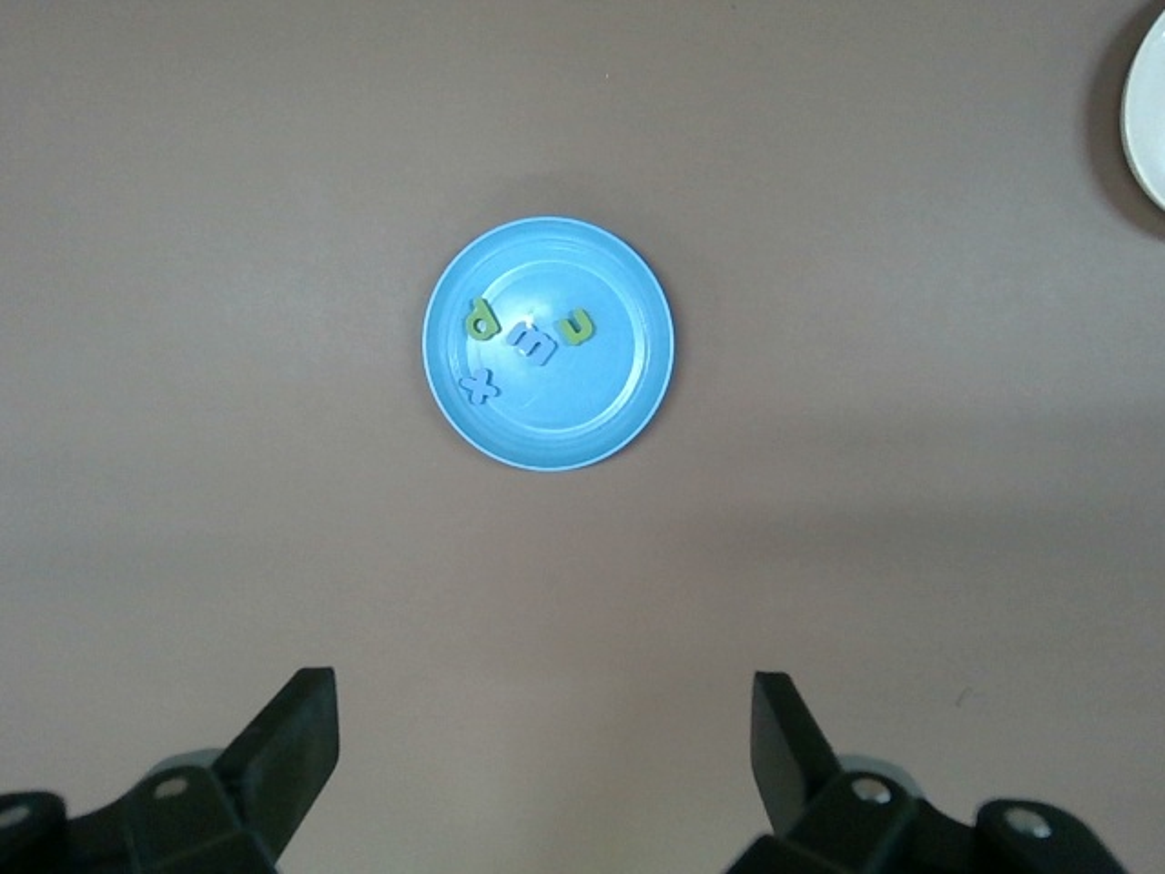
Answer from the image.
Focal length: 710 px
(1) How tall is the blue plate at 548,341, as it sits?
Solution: 18 millimeters
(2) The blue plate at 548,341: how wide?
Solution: 200 millimeters
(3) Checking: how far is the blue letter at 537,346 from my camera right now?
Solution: 578 millimeters
